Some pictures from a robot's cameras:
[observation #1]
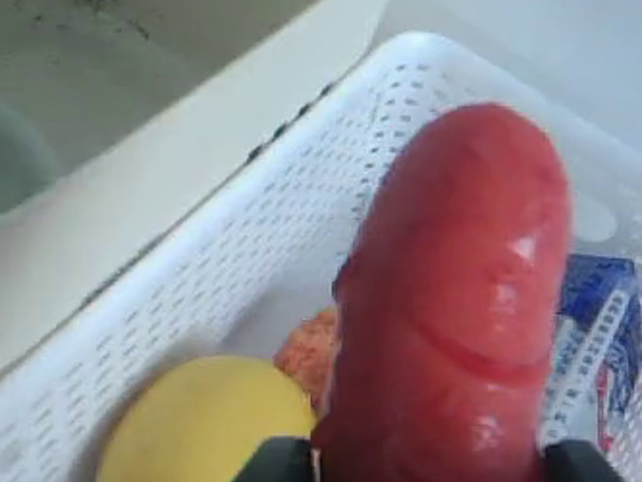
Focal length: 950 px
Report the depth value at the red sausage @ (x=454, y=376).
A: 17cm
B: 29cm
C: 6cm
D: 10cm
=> D
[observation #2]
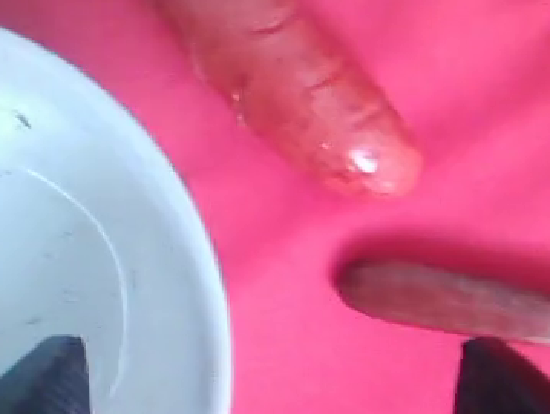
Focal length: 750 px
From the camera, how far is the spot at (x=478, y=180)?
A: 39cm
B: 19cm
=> B
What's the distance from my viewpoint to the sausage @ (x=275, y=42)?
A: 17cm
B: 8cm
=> A
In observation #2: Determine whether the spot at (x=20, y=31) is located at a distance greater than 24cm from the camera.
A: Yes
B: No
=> B
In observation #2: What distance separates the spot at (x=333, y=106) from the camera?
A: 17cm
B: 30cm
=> A
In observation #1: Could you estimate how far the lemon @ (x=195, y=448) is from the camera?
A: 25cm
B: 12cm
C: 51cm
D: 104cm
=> A
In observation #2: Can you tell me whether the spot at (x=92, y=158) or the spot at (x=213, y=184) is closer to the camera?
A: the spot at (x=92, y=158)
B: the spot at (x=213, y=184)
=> A
